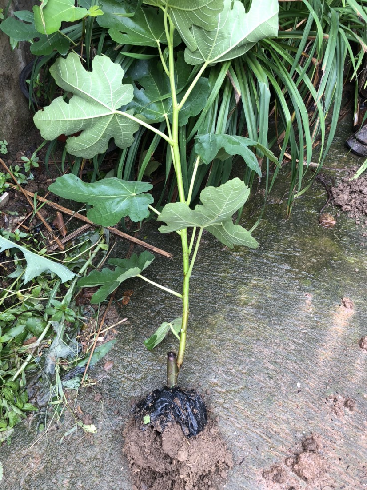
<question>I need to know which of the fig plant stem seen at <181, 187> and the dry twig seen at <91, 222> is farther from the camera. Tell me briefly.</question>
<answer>The dry twig is further.</answer>
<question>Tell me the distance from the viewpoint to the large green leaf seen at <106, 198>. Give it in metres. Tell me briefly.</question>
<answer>Its depth is about 0.646 meters.</answer>
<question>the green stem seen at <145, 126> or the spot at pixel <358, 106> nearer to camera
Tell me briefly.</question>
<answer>The green stem seen at <145, 126>, by the look of it.</answer>
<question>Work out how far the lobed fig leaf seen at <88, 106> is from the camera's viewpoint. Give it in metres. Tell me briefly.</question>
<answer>I'd say 0.676 meters.</answer>
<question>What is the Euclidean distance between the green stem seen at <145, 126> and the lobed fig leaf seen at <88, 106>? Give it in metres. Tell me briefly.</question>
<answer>I get 0.095 meters.</answer>
